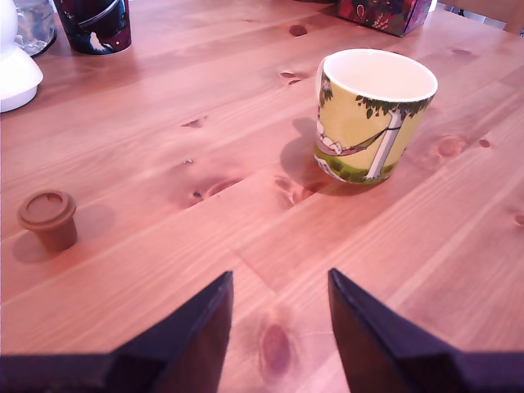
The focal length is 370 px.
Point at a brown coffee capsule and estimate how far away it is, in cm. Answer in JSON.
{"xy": [46, 213], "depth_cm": 21.7}
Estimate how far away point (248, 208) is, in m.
0.275
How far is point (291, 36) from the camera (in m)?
0.512
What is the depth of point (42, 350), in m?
0.192
